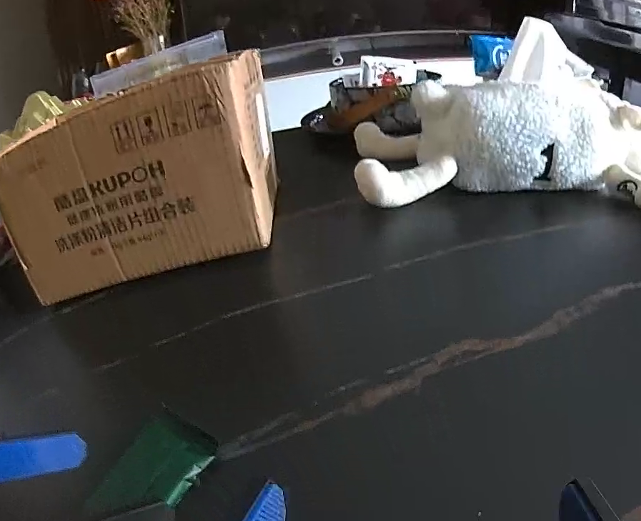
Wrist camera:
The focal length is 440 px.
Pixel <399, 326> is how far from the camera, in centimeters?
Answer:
Approximately 25.6 cm.
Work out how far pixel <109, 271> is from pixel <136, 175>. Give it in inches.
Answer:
roughly 3.6 in
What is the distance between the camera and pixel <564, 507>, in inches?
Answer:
The camera is 3.4 in from pixel <564, 507>.
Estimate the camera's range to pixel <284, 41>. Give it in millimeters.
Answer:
Around 1575 mm.
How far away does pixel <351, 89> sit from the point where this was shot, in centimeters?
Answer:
Somewhere near 52.2 cm.
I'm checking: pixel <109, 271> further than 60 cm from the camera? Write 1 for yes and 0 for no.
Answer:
0
